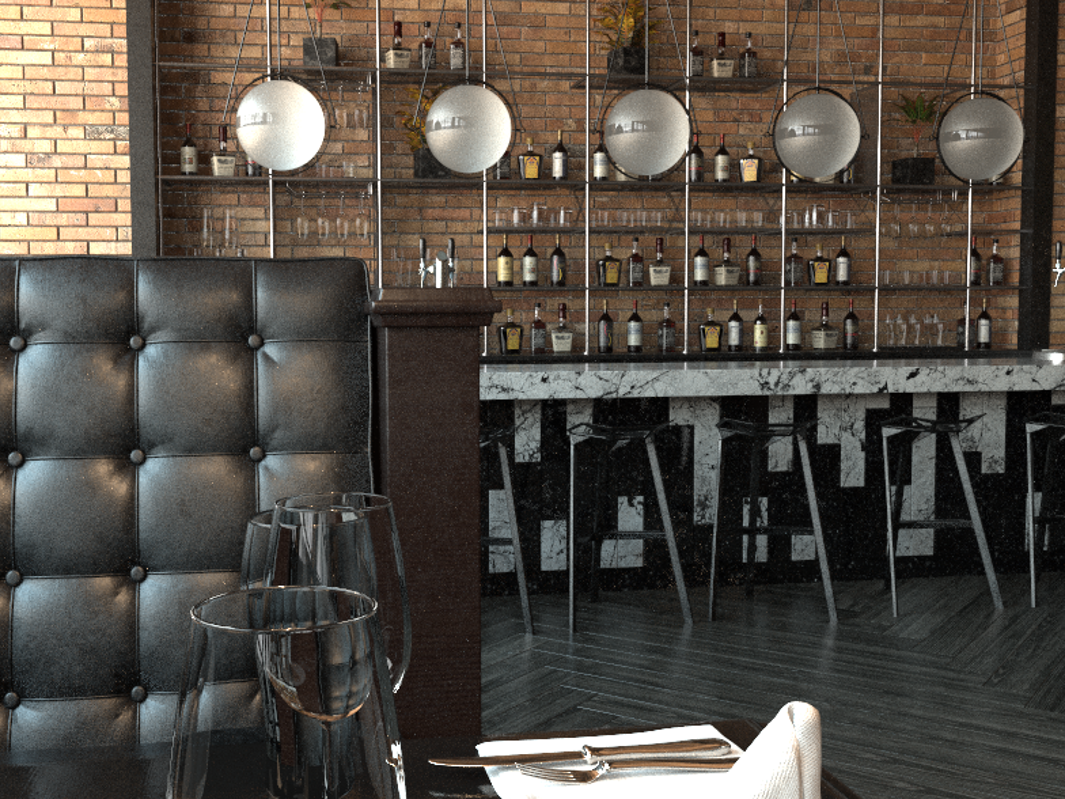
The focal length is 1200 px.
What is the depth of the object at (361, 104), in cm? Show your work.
Endpoints: (368, 77), (363, 129)
Physical size ≈ 27.7 cm
Size in the image = √((368 − 363)² + (129 − 77)²) = 52 px
Depth = focal length × physical size ÷ size in the image = 1200 × 27.7 ÷ 52 = 639.2 cm
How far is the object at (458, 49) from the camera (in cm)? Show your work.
Endpoints: (457, 22), (457, 71)
Physical size ≈ 26.3 cm
Size in the image = 71 − 22 = 49 px
Depth = focal length × physical size ÷ size in the image = 1200 × 26.3 ÷ 49 = 644.1 cm
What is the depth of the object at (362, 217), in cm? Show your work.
Endpoints: (370, 185), (368, 242)
Physical size ≈ 30.0 cm
Size in the image = √((370 − 368)² + (242 − 185)²) = 57 px
Depth = focal length × physical size ÷ size in the image = 1200 × 30.0 ÷ 57 = 631.6 cm
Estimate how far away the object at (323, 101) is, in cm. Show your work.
Endpoints: (318, 82), (335, 128)
Physical size ≈ 25.9 cm
Size in the image = √((335 − 318)² + (128 − 82)²) = 49 px
Depth = focal length × physical size ÷ size in the image = 1200 × 25.9 ÷ 49 = 634.3 cm
